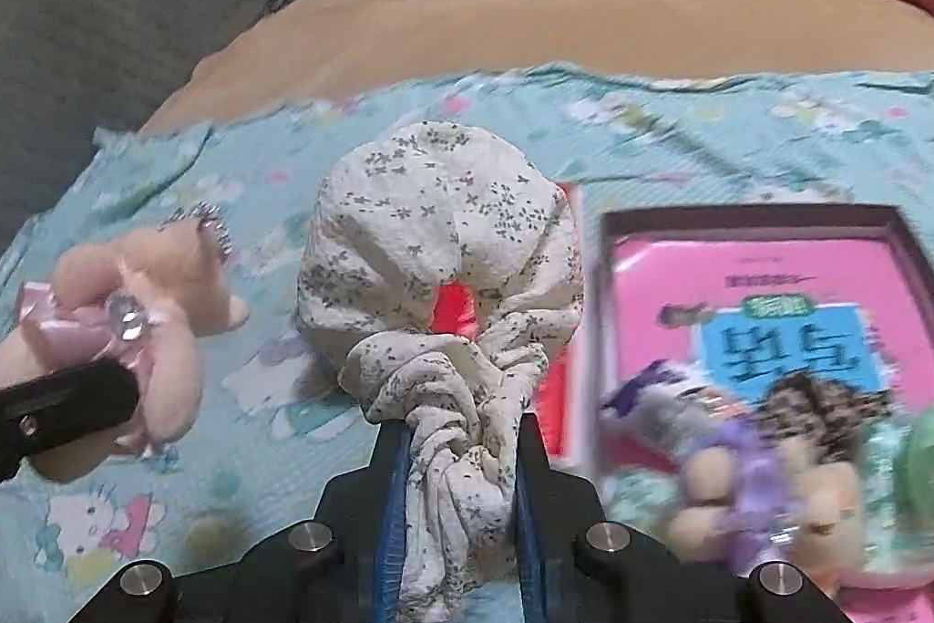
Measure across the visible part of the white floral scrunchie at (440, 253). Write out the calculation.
Actual size ≈ 4.9 cm
Edge pixels: (309, 346), (532, 402)
Size in the image = √((532 − 309)² + (402 − 346)²) = 230 px
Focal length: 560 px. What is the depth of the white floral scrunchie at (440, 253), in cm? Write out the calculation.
Depth = focal length × actual size / size in the image = 560 × 4.9 / 230 = 11.9 cm
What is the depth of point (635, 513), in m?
0.209
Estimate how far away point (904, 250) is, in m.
0.300
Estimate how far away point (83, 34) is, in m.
0.738
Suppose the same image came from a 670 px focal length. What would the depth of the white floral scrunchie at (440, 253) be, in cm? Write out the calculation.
Depth = focal length × actual size / size in the image = 670 × 4.9 / 230 = 14.3 cm
